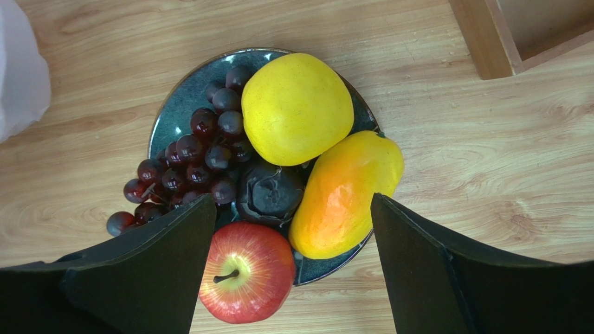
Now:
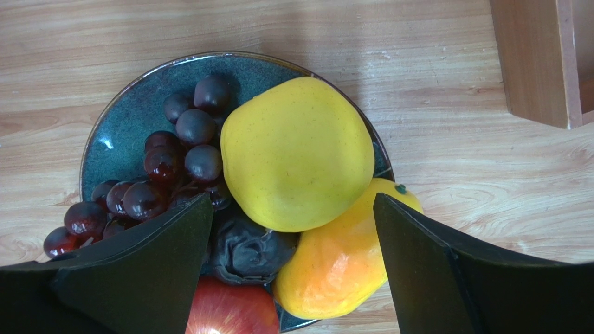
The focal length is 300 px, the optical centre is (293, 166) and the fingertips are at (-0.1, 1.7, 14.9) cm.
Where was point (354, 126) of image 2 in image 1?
[332, 81]
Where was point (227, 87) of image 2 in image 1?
[249, 73]
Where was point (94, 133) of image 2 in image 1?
[159, 116]
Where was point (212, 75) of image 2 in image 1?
[238, 66]
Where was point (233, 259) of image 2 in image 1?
[253, 197]
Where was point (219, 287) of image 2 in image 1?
[243, 223]
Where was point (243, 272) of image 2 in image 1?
[261, 210]
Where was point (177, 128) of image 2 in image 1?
[213, 101]
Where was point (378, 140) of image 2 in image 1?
[368, 109]
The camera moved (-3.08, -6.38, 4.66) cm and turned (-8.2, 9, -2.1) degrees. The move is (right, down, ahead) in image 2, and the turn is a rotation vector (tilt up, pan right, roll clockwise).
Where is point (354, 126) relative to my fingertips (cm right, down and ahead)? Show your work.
Match in image 1: (332, 81)
Lens distortion: small
With the camera's turn undone = (332, 81) rotated by (8.2, -9, 2.1) degrees = (289, 34)
Parallax in y = 34 - 126 = -92 px
Pixels from centre = 34 - 166 = -132 px
Depth = (focal length × move down - pixels from centre × move ahead) / parallax = (300 × (-6.38) - (-132) × 4.66) / (-92) = (-1914 - (-615.12)) / (-92) = -1298.88 / (-92) = 14.1 cm
Right of the camera = (x - centre x) × depth / focal length = (354 - 293) × 14.1 / 300 = 2.9 cm
Down from the camera = (y - centre y) × depth / focal length = (126 - 166) × 14.1 / 300 = -1.9 cm
From the fingertips = (right, down, depth) - fingertips = (2.9, -1.9, 14.1) - (-0.1, 1.7, 14.9) = (3.0, -3.6, -0.8) cm
Is that point where the fingertips would close? no
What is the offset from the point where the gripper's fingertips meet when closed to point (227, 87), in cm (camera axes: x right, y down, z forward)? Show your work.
Match in image 1: (249, 73)
Lens distortion: small
With the camera's turn undone = (249, 73) rotated by (8.2, -9, 2.1) degrees = (200, 16)
Parallax in y = 16 - 87 = -71 px
Pixels from centre = 16 - 166 = -150 px
Depth = (focal length × move down - pixels from centre × move ahead) / parallax = (300 × (-6.38) - (-150) × 4.66) / (-71) = (-1914 - (-699)) / (-71) = -1215 / (-71) = 17.1 cm
Right of the camera = (x - centre x) × depth / focal length = (227 - 293) × 17.1 / 300 = -3.8 cm
Down from the camera = (y - centre y) × depth / focal length = (87 - 166) × 17.1 / 300 = -4.5 cm
From the fingertips = (right, down, depth) - fingertips = (-3.8, -4.5, 17.1) - (-0.1, 1.7, 14.9) = (-3.7, -6.2, 2.2) cm
Is that point where the fingertips would close? no
